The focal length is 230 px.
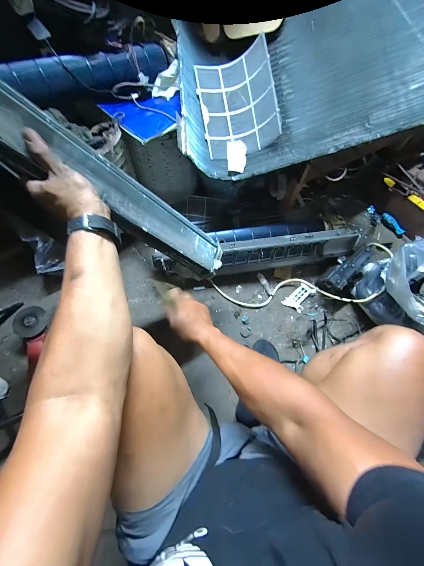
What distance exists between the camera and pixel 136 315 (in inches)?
32.93

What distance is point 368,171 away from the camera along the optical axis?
1.026 m

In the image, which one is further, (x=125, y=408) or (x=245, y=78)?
(x=245, y=78)

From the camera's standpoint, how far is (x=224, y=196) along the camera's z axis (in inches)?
35.58

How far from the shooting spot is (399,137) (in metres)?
0.927

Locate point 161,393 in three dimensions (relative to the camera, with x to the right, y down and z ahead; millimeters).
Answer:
(-73, 160, 329)

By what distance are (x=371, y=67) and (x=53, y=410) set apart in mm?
973

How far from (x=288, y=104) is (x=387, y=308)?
2.280ft

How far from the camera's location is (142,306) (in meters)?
0.854

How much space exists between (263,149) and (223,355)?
61.9 centimetres

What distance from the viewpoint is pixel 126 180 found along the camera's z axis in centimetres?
42.2

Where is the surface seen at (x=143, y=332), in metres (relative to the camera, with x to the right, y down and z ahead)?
(-0.108, 0.079, 0.357)

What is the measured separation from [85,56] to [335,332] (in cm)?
112.4

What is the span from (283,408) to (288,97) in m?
0.830

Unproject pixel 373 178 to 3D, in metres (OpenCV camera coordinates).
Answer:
(0.742, -0.479, 1.045)

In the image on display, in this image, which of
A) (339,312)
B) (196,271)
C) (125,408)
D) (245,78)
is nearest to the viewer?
(125,408)

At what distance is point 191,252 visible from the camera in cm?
53.2

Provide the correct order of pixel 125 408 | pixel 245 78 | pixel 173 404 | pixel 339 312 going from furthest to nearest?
pixel 339 312, pixel 245 78, pixel 173 404, pixel 125 408

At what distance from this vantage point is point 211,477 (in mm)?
341

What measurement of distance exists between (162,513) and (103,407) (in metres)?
0.231

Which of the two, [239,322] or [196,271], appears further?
[239,322]

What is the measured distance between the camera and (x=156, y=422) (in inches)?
12.44

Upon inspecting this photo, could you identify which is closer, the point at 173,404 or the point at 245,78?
the point at 173,404
